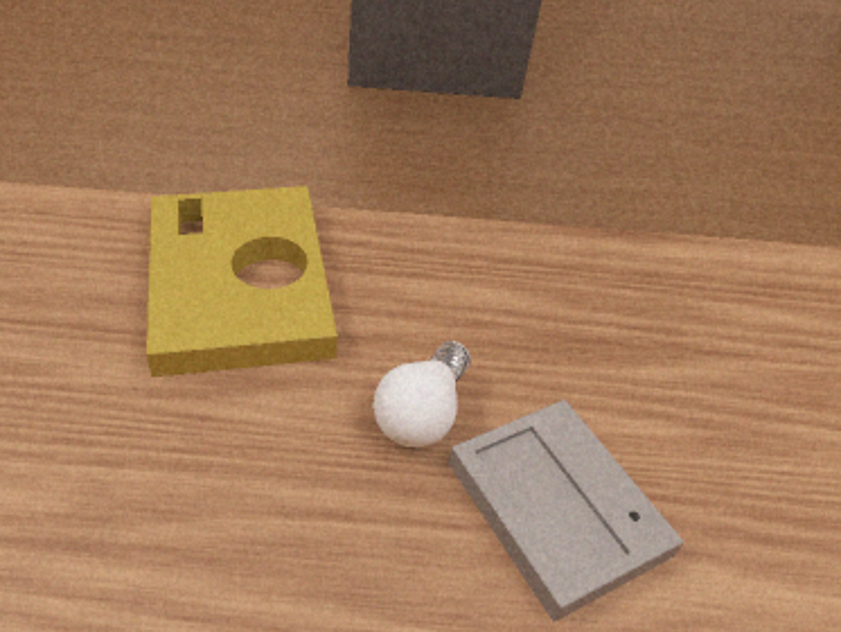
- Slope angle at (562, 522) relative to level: 0 degrees
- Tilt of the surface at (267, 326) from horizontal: 0 degrees
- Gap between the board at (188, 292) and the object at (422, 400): 37 millimeters
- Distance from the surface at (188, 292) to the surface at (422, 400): 142 millimeters
